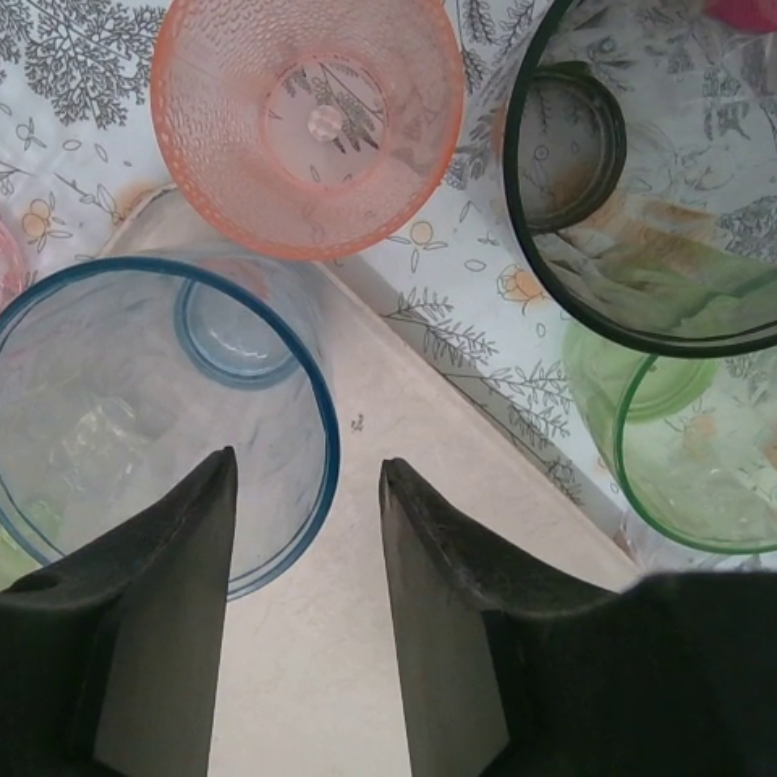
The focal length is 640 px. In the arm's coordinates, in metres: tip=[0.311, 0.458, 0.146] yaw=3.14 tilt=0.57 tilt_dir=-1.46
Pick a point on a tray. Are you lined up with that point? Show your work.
Tray: pixel (410, 407)
Going straight down, the gripper lands at: (308, 467)
Error right in the image ~ 0.033 m
Error up in the image ~ -0.028 m (measured in the arm's xy plane; from this camera angle, the point appears above the landing spot)
Image right, in the arm's axes = (cos(yaw), sin(yaw)) = (cos(3.14), sin(3.14)) = (-1.000, 0.002)
Image up, in the arm's axes = (-sin(yaw), cos(yaw)) = (-0.002, -1.000)
Move = error right * image right + error up * image up = 0.033 * (-1.000, 0.002) + (-0.028) * (-0.002, -1.000) = (-0.033, 0.028) m
Goal = tip + move = (0.311, 0.458) + (-0.033, 0.028) = (0.278, 0.486) m
Length of the move = sqrt((-0.033)**2 + 0.028**2) = 0.043 m
Lined up (within 0.02 m)? 0.043 >= 0.02, so no
